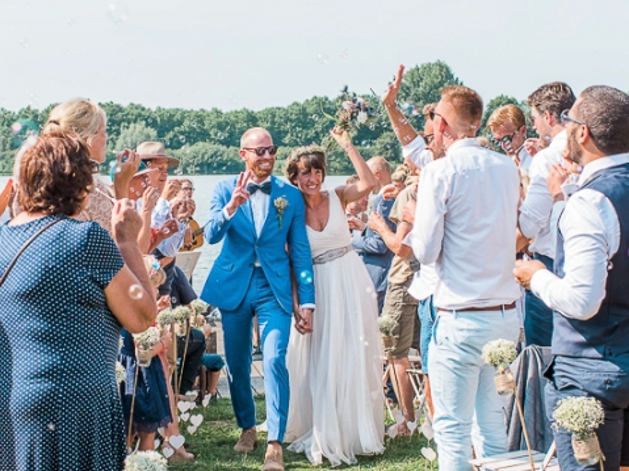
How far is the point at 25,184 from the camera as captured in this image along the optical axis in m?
3.23

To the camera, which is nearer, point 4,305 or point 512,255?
point 4,305

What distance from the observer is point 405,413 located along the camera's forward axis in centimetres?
785

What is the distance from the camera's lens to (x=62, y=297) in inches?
122

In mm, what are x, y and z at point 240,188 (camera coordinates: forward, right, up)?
(6742, -508, 326)

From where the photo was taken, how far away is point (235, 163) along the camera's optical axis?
7451 millimetres

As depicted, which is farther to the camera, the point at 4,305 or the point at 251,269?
the point at 251,269

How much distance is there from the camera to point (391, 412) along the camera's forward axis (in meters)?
8.39

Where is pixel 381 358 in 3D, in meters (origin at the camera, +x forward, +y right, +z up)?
(7.46, 0.50, -0.93)

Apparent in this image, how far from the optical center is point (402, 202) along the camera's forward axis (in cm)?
734

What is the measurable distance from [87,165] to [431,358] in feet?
7.67

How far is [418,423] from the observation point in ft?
26.0

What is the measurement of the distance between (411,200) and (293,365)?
1482 millimetres

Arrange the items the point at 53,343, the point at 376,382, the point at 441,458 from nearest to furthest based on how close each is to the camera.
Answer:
the point at 53,343
the point at 441,458
the point at 376,382

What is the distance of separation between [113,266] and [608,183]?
1.76 meters

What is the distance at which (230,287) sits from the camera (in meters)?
6.89

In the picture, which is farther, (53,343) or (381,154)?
(381,154)

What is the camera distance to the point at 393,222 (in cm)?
902

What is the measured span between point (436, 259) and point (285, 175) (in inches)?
105

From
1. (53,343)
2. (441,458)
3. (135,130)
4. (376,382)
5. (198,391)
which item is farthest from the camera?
(198,391)

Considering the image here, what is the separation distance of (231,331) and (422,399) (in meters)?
1.61

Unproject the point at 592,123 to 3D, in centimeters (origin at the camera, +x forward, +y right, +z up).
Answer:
(360, 100, 40)

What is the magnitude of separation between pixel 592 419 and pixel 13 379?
1.89 meters
